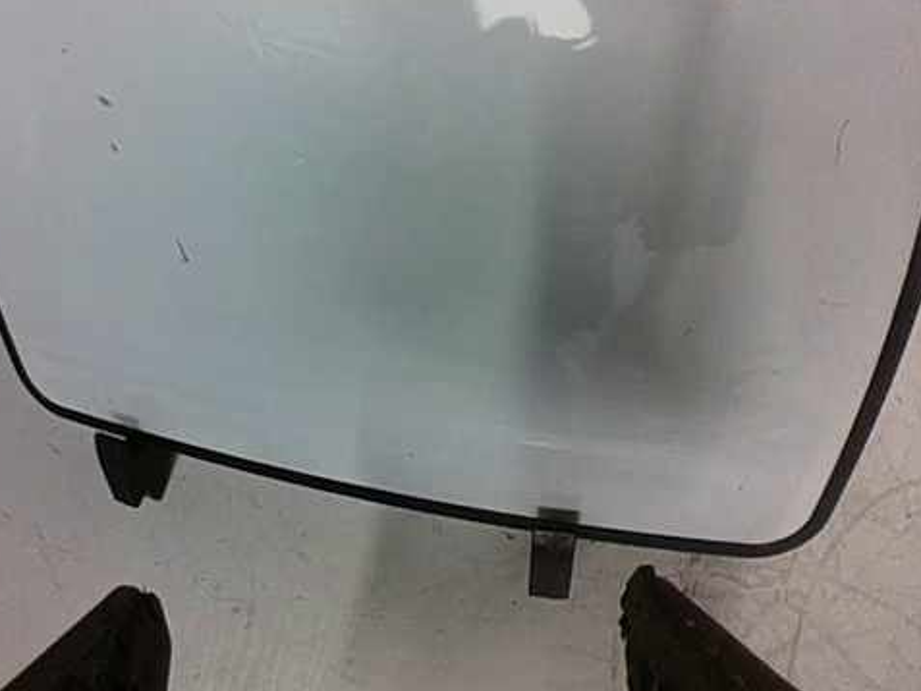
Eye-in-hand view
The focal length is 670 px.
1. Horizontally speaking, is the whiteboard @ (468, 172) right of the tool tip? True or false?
true
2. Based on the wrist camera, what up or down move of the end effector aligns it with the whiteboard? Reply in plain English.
Move 1.9 in up.
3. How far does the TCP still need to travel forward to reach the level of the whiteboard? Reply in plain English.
3.2 in ahead.
